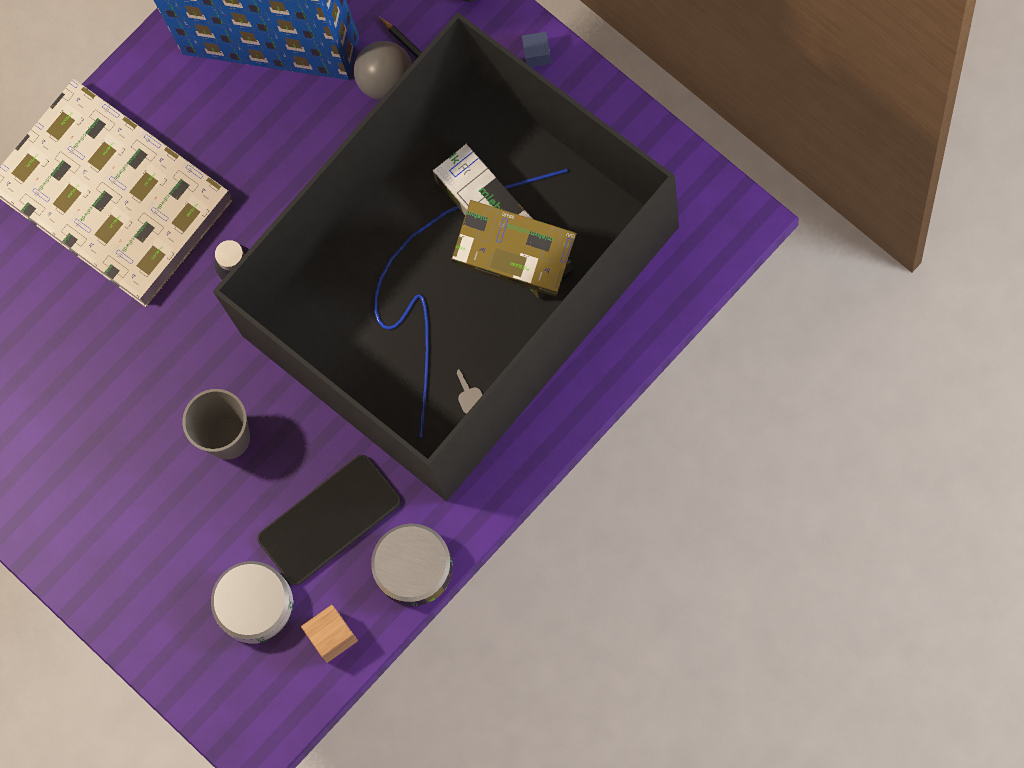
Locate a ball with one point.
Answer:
(380, 67)

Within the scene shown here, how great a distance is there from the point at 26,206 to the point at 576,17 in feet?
3.72

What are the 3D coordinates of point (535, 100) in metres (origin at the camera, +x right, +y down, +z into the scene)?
(0.026, -0.310, 2.888)

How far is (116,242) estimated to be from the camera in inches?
115.93

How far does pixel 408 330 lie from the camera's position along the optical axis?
291.8 centimetres

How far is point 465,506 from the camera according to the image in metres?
2.86

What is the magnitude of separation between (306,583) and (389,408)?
21.2 centimetres

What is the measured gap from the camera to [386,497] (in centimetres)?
286.5

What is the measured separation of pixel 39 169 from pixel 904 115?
1.04 m

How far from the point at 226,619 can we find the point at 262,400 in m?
0.25

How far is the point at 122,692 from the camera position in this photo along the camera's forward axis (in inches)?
143.19

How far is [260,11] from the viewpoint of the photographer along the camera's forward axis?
285.0cm

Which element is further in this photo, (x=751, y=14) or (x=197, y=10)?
(x=751, y=14)

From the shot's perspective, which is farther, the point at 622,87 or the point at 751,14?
the point at 751,14

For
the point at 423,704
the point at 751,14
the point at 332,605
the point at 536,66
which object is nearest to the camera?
the point at 332,605

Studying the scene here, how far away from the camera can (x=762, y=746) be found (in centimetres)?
354.3

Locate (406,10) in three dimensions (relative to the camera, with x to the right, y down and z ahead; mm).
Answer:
(-121, -428, 3022)

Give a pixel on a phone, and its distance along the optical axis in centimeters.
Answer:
[329, 519], 286.4 centimeters

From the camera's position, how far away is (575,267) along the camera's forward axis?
292.1cm
